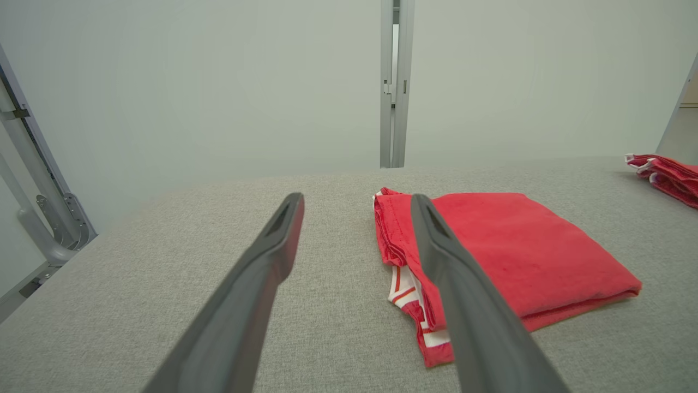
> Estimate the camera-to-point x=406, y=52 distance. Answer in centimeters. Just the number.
70.1
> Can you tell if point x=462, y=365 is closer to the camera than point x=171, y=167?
yep
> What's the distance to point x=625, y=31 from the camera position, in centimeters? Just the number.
69.8
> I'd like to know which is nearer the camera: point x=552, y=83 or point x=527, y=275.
point x=527, y=275
